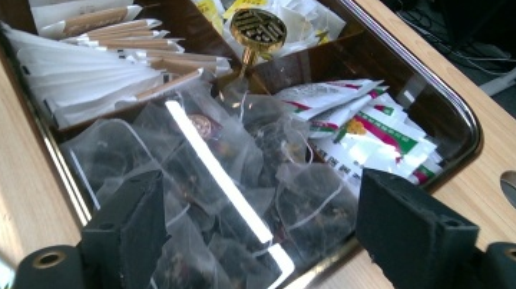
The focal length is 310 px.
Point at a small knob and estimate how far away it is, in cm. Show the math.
Location: (258, 32)
Edge pixels: (240, 42), (285, 33)
Size in the image = √((285 - 240)² + (42 - 33)²) = 46 px
Real size ≈ 2.7 cm
Distance = focal length · real size / size in the image = 310 · 2.7 / 46 = 18.2 cm
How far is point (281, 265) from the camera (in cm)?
14.5
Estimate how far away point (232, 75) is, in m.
0.20
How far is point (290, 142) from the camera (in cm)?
17.6
